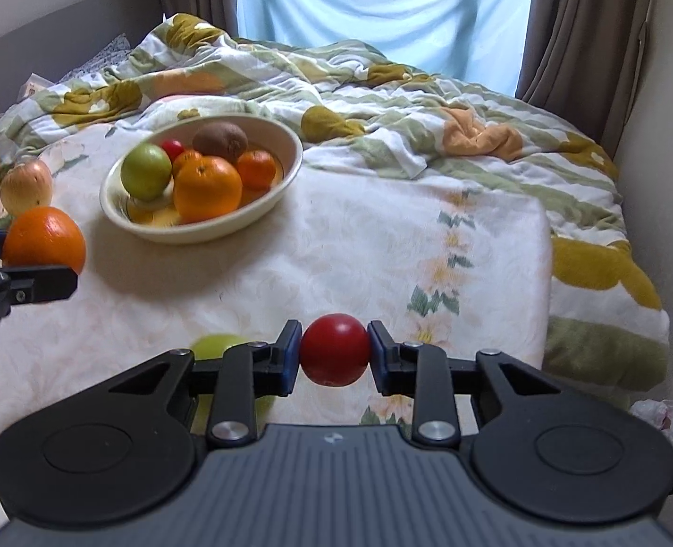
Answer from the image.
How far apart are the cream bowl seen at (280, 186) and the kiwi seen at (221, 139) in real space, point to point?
0.092 metres
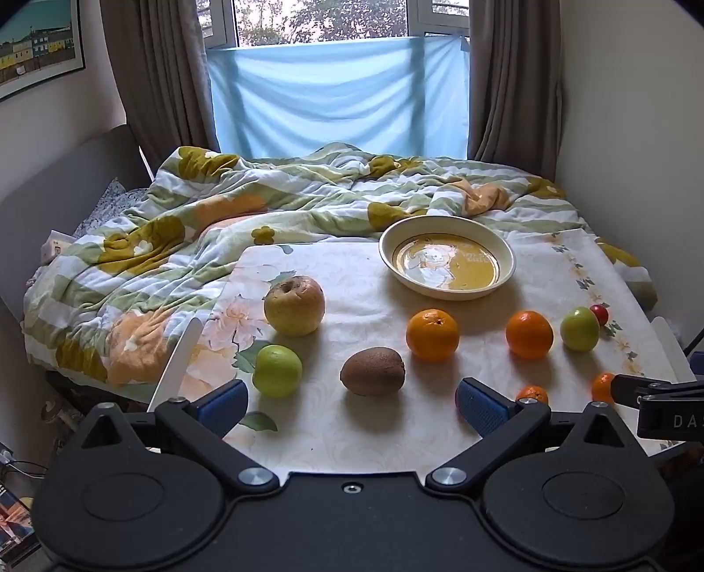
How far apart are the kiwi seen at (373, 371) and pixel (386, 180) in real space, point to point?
1.008 metres
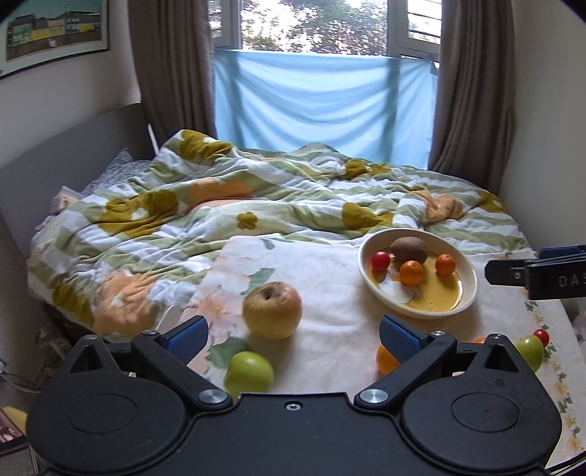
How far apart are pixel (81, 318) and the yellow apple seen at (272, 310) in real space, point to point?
0.738 metres
